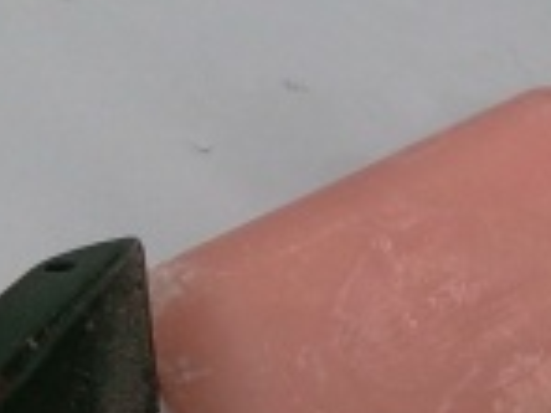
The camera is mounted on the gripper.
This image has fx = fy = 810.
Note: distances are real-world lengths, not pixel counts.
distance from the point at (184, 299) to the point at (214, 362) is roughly 0.9 cm
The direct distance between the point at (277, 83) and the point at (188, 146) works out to 2.2 cm.
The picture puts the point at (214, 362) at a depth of 9.0 cm.
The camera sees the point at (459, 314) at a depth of 9.7 cm.
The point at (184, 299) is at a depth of 9.5 cm.
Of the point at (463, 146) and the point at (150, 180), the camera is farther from the point at (150, 180).
